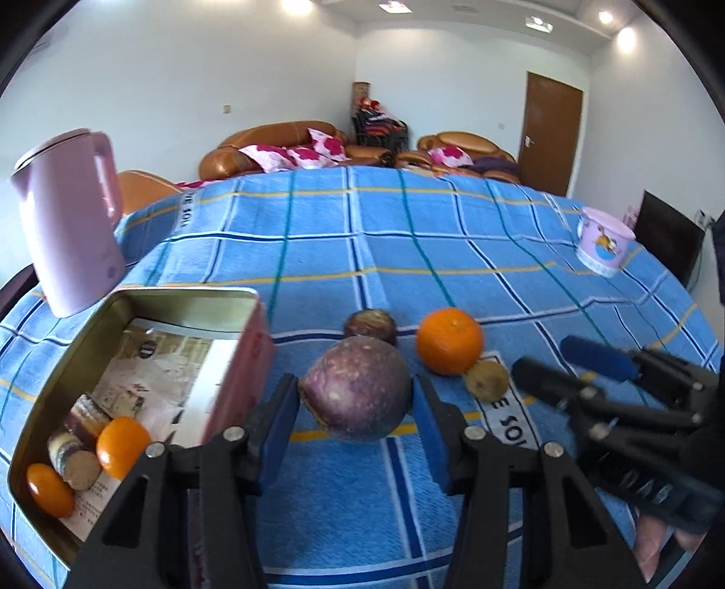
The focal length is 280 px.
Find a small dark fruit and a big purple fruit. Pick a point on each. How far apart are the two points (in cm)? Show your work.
Small dark fruit: at (370, 325), depth ≈ 18.3 cm
Big purple fruit: at (357, 390), depth ≈ 10.1 cm
Difference in the image plane ≈ 2.2 cm
Depth difference = 18.3 − 10.1 = 8.2 cm
Distance = √(difference in the image plane² + depth difference²) = √(2.2² + 8.2²) = 8.5 cm
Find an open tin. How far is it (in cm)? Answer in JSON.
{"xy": [190, 295], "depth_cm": 17.2}
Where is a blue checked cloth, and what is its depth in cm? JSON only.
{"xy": [408, 254], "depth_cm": 29.4}
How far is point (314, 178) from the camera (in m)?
0.354
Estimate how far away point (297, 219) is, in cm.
32.9
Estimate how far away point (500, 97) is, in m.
2.603
